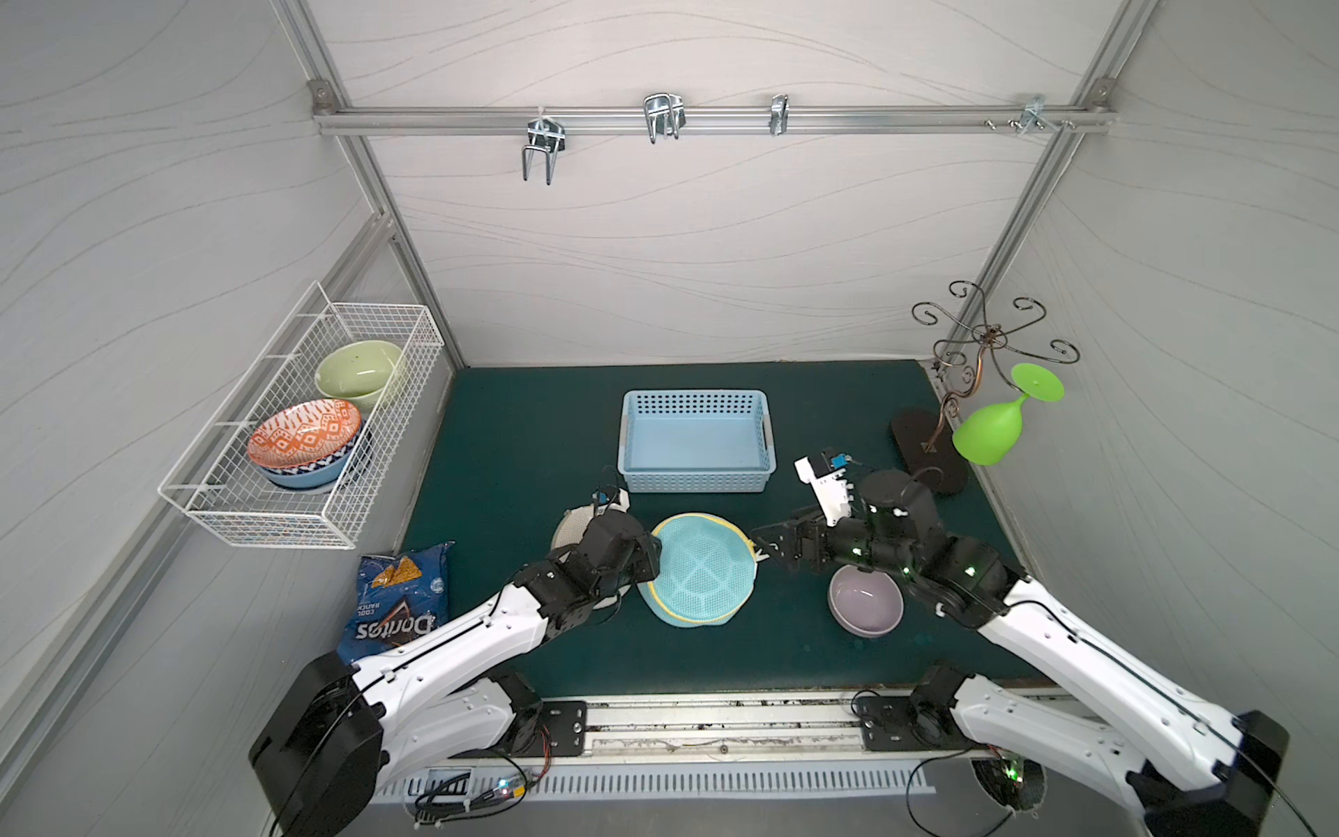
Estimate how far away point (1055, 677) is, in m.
0.475
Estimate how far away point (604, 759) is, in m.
0.733
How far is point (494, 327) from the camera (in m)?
1.169
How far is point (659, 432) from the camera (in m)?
1.103
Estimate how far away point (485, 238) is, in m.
1.003
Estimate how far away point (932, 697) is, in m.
0.658
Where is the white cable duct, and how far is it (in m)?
(547, 782), 0.714 m
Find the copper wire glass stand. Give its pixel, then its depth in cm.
(952, 357), 123.4 cm
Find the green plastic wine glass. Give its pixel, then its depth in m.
(987, 434), 0.816 m
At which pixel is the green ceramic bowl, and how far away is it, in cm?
(358, 372), 74.9 cm
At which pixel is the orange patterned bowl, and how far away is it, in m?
(337, 422), 0.661 m
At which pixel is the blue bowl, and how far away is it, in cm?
(324, 478), 58.5 cm
